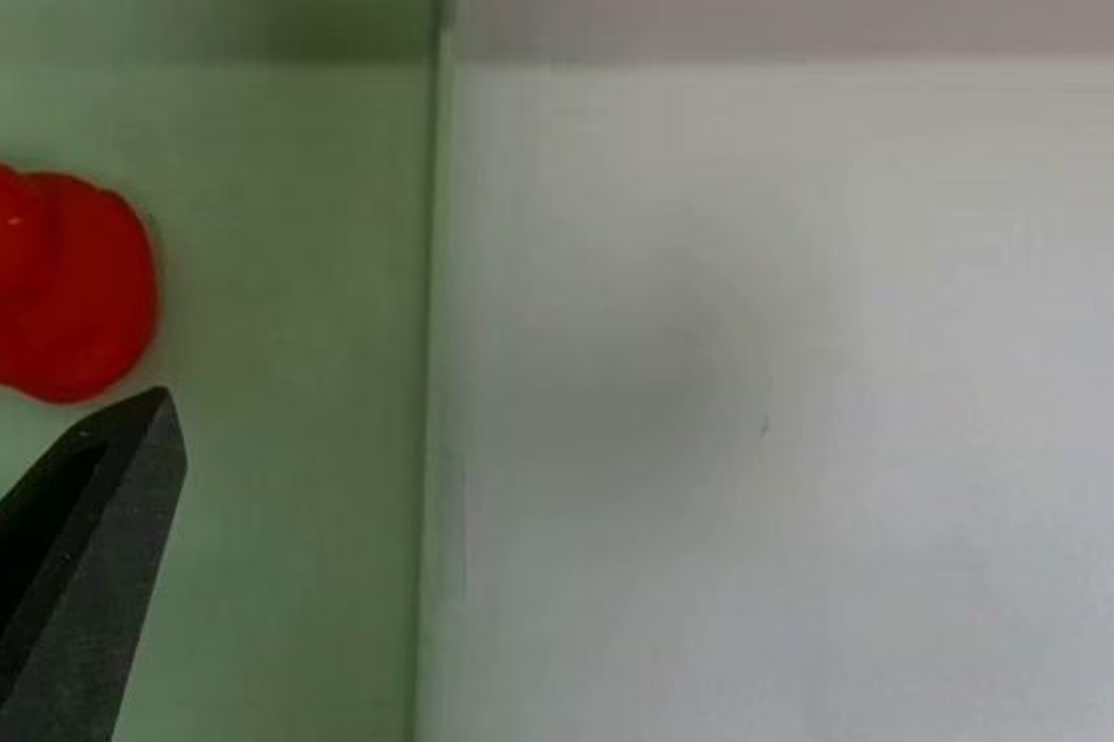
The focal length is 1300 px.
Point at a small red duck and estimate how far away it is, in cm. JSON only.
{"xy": [32, 244], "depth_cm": 24.9}
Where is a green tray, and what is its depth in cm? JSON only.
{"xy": [156, 20], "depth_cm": 28.8}
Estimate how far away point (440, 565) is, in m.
0.275
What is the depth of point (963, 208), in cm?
27.2
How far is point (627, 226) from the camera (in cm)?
27.8
